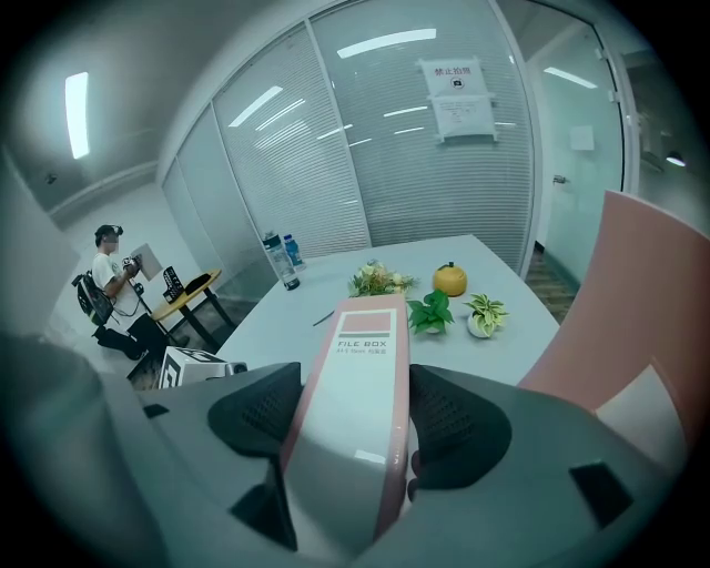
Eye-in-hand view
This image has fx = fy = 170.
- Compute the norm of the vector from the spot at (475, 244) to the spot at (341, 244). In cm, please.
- About 90.8 cm apart.
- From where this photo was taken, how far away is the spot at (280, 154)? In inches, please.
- Maybe 38.7 in.
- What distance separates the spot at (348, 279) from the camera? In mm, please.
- Roughly 665 mm.
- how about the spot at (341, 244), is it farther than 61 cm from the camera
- yes
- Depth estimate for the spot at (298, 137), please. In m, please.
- Around 0.877 m.
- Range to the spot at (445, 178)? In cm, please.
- Looks like 79.4 cm.
